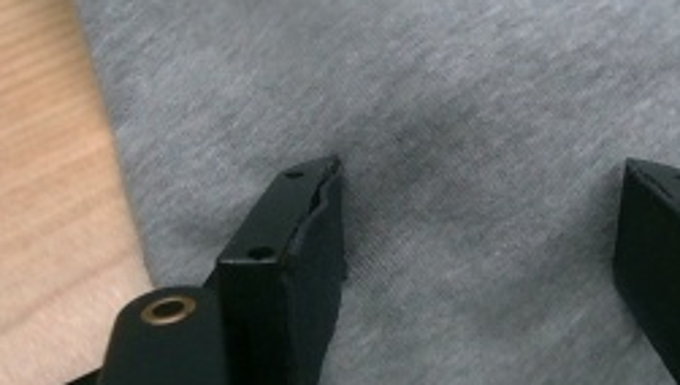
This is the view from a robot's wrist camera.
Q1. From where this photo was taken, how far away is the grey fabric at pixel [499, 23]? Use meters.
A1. about 0.105 meters

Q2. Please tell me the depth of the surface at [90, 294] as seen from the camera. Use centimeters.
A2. about 11.3 centimeters

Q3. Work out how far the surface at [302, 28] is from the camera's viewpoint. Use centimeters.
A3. about 10.3 centimeters

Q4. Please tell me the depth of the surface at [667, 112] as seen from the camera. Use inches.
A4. about 3.6 inches

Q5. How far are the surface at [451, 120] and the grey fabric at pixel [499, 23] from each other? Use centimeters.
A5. about 2.6 centimeters

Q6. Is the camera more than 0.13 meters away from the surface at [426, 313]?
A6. no

